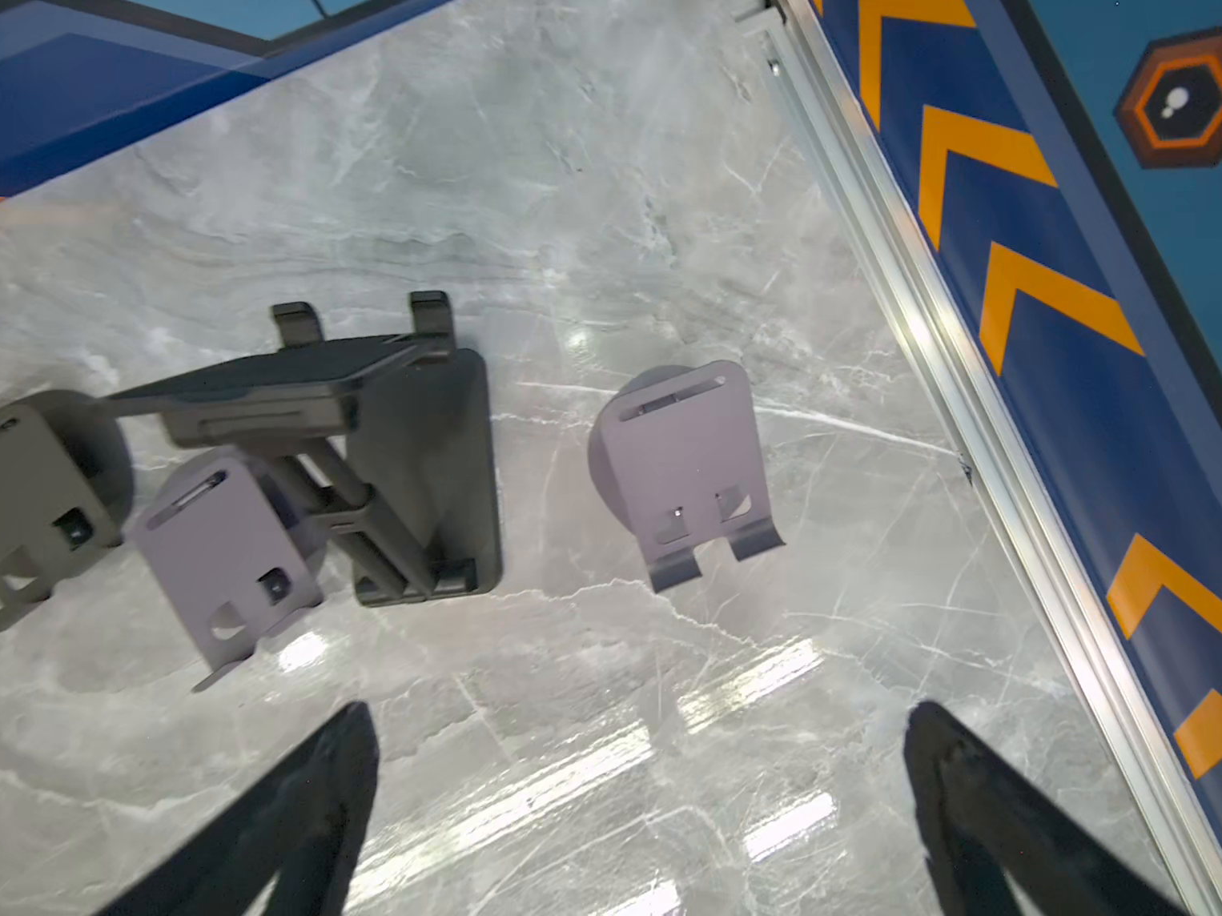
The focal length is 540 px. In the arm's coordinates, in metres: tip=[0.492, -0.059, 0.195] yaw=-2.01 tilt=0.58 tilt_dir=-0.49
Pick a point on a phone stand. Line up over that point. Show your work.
Phone stand: pixel (30, 484)
Going straight down, the gripper lands at: (633, 575)
Error right in the picture ≈ -0.284 m
Error up in the picture ≈ 0.040 m
Picture right, in the arm's axes = (cos(yaw), sin(yaw)) = (cos(-2.01), sin(-2.01)) = (-0.425, -0.905)
Picture up, in the arm's axes = (-sin(yaw), cos(yaw)) = (0.905, -0.425)
Move = error right · picture right + error up · picture up = -0.284 · (-0.425, -0.905) + 0.040 · (0.905, -0.425) = (0.157, 0.240) m
Goal = tip + move = (0.492, -0.059) + (0.157, 0.240) = (0.649, 0.181) m
Length of the move = √(0.157² + 0.240²) = 0.287 m
Lined up to begin with (within 0.02 m)? 0.287 ≥ 0.02, so no
